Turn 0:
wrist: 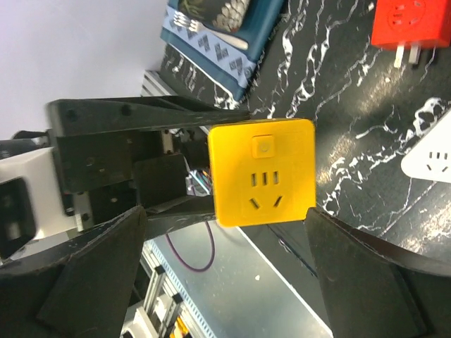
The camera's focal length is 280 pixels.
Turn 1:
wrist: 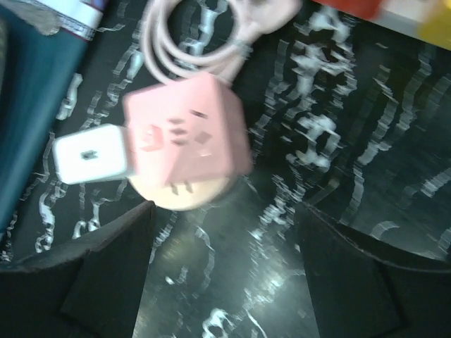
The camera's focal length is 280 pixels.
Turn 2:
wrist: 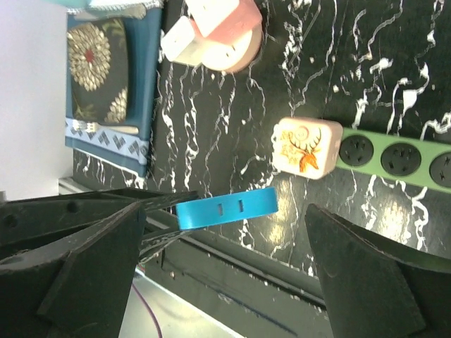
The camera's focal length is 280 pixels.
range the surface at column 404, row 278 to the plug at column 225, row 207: 107 millimeters
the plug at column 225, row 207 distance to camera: 164 millimeters
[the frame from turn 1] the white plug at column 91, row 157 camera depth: 179 millimeters
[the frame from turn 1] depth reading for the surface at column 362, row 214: 215 millimeters
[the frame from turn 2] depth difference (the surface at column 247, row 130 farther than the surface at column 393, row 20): 117 millimeters
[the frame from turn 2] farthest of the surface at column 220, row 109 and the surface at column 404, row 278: the surface at column 220, row 109
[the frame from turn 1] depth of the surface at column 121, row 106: 269 millimeters
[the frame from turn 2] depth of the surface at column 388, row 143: 292 millimeters
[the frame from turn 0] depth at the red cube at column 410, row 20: 256 millimeters
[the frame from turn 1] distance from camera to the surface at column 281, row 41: 227 millimeters
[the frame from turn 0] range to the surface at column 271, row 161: 155 millimeters
